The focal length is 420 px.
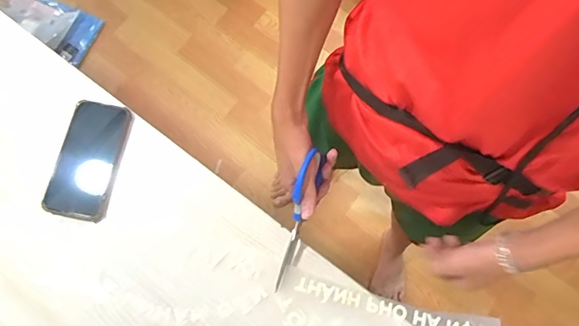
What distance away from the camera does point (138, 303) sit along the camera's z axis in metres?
0.55

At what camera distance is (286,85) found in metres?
0.49

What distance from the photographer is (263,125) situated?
4.748 feet

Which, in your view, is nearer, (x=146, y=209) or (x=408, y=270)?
(x=146, y=209)

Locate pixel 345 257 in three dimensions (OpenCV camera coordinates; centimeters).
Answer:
(16.8, 28.6, 129.8)

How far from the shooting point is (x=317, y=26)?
1.530ft

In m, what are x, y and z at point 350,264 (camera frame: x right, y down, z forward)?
(0.184, 0.307, 1.294)

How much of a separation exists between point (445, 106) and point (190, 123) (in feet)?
3.73

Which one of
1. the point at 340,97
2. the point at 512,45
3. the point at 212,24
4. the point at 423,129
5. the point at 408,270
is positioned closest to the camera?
the point at 512,45

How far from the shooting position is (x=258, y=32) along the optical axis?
149.0 centimetres

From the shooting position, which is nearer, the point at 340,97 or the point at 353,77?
the point at 353,77

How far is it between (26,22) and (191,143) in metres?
0.72

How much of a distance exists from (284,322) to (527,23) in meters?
0.43

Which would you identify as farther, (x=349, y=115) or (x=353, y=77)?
(x=349, y=115)

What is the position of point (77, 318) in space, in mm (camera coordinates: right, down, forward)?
(-276, 203, 548)

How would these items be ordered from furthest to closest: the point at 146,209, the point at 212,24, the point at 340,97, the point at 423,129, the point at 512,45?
1. the point at 212,24
2. the point at 146,209
3. the point at 340,97
4. the point at 423,129
5. the point at 512,45

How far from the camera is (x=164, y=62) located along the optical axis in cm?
146.6

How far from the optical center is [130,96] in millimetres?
1415

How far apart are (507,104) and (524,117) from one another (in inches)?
0.79

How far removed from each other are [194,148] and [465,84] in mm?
1146

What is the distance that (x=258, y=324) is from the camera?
548 millimetres

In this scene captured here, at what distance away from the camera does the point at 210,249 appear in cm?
56.8

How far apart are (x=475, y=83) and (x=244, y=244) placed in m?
0.35
